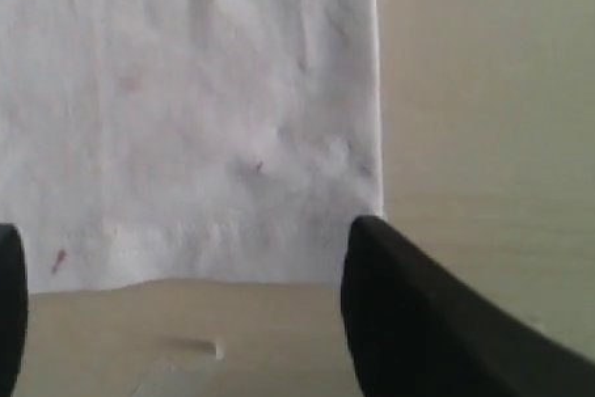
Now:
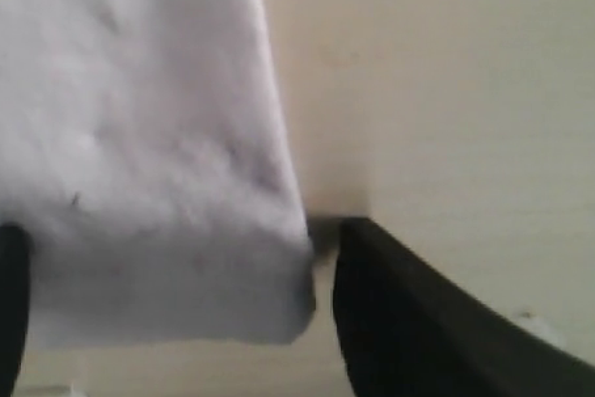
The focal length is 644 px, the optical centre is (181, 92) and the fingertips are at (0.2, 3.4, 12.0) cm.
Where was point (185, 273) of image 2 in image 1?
[307, 228]
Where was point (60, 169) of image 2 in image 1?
[256, 146]
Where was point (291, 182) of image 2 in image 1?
[379, 172]
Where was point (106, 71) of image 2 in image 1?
[294, 94]
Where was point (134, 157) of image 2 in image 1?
[297, 145]
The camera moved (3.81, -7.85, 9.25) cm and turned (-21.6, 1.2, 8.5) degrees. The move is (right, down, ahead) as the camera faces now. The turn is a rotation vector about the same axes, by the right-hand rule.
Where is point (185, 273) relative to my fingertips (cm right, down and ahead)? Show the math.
In image 1: (307, 228)
Lens distortion: small
With the camera's turn undone = (307, 228) rotated by (21.6, -1.2, -8.5) degrees = (293, -36)
Parallax in y = -36 − 273 = -309 px
Pixels from centre = -36 − 92 = -128 px
Depth = (focal length × move down − pixels from centre × move ahead) / parallax = (644 × (-7.85) − (-128) × 9.25) / (-309) = (-5055.4 − (-1184)) / (-309) = -3871.4 / (-309) = 12.5 cm
Right of the camera = (x − centre x) × depth / focal length = (185 − 181) × 12.5 / 644 = 0.1 cm
Down from the camera = (y − centre y) × depth / focal length = (273 − 92) × 12.5 / 644 = 3.5 cm
Offset = (right, down, depth) − fingertips = (0.1, 3.5, 12.5) − (0.2, 3.4, 12.0) = (-0.1, 0.1, 0.5) cm
Between the fingers? yes
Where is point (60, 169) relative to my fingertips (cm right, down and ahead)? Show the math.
In image 1: (256, 146)
Lens distortion: small
With the camera's turn undone = (256, 146) rotated by (21.6, -1.2, -8.5) degrees = (234, -113)
Parallax in y = -113 − 169 = -282 px
Pixels from centre = -113 − 92 = -205 px
Depth = (focal length × move down − pixels from centre × move ahead) / parallax = (644 × (-7.85) − (-205) × 9.25) / (-282) = (-5055.4 − (-1896.25)) / (-282) = -3159.15 / (-282) = 11.2 cm
Right of the camera = (x − centre x) × depth / focal length = (60 − 181) × 11.2 / 644 = -2.1 cm
Down from the camera = (y − centre y) × depth / focal length = (169 − 92) × 11.2 / 644 = 1.3 cm
Offset = (right, down, depth) − fingertips = (-2.1, 1.3, 11.2) − (0.2, 3.4, 12.0) = (-2.3, -2.1, -0.8) cm
Between the fingers? no
